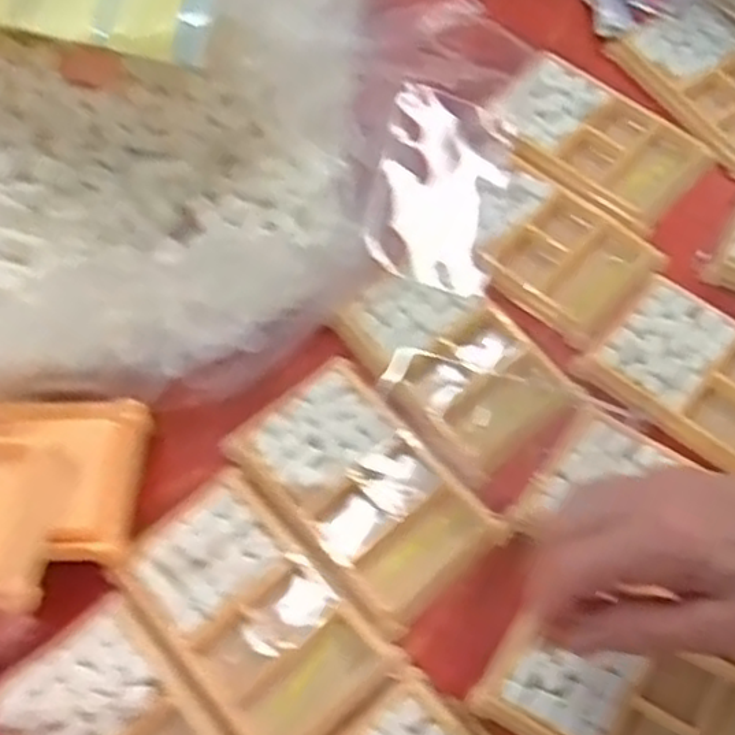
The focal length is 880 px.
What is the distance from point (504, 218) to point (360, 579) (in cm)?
22.7

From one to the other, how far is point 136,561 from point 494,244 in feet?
0.85

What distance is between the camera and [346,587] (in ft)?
1.43

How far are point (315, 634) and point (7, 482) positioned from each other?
16.1cm

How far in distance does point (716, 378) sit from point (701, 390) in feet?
0.04

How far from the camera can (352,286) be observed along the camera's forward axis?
19.99 inches

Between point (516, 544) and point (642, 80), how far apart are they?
1.063ft

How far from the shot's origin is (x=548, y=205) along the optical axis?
52.2 cm

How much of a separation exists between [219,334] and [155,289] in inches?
1.64

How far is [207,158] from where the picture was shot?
574 millimetres

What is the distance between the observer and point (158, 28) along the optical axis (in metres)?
0.52

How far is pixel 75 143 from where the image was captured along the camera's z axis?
1.893ft

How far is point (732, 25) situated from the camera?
0.57 m

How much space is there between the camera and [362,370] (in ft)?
1.65

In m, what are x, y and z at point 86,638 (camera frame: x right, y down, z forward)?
(-0.131, 0.131, 0.447)

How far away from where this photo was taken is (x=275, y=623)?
1.417 feet

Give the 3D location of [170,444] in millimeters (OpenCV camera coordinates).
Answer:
(-101, 42, 497)

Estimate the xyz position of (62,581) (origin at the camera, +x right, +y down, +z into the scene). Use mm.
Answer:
(-147, 107, 466)
